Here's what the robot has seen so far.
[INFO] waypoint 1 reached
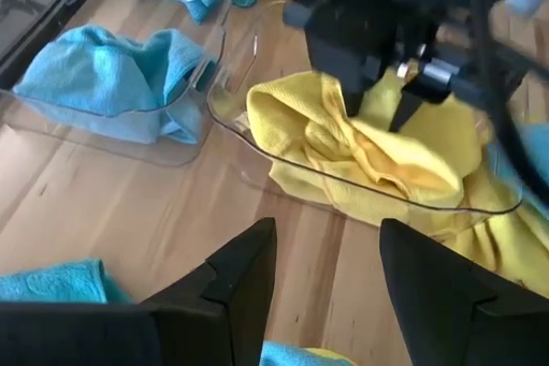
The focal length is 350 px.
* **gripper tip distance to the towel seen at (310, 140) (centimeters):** 21.9
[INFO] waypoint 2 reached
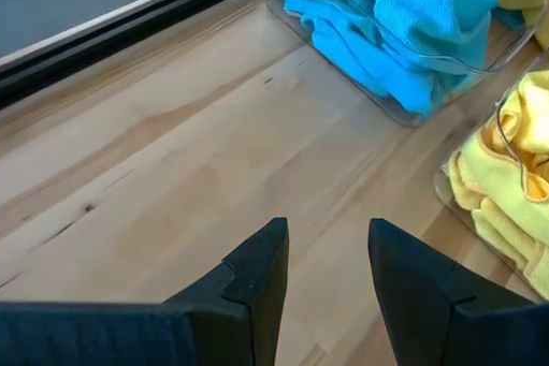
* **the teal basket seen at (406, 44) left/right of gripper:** right
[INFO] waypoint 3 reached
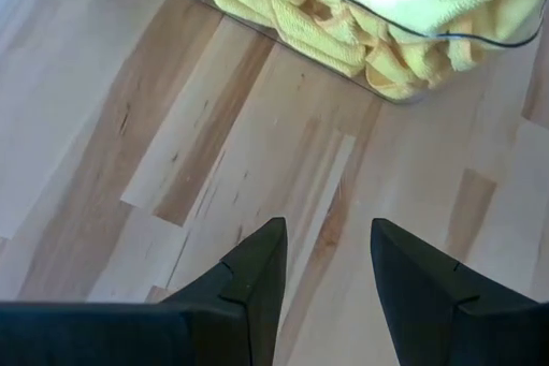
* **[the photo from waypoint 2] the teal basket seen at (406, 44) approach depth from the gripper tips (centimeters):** 21.9
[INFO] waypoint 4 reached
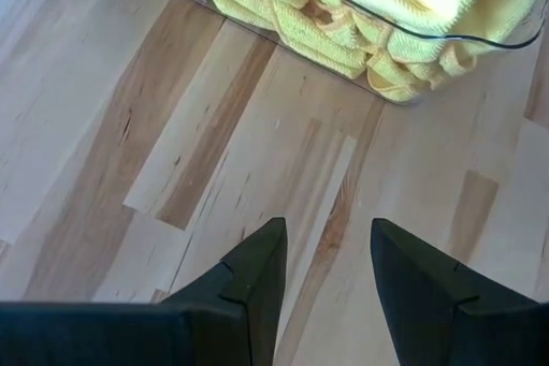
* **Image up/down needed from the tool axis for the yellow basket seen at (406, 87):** up
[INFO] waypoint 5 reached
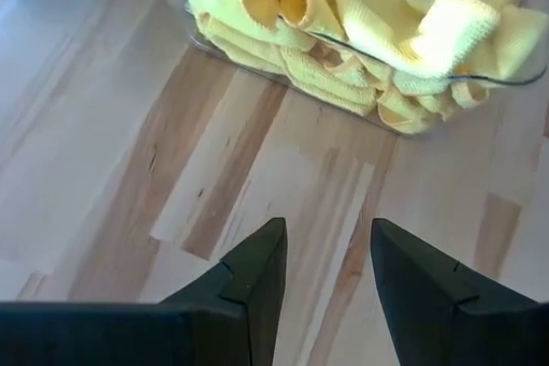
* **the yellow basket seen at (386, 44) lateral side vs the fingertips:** right
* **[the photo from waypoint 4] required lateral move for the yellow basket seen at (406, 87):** right
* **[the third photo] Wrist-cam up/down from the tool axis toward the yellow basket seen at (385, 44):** up
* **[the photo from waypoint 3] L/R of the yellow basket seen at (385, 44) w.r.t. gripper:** right
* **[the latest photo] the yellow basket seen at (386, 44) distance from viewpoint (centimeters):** 18.7
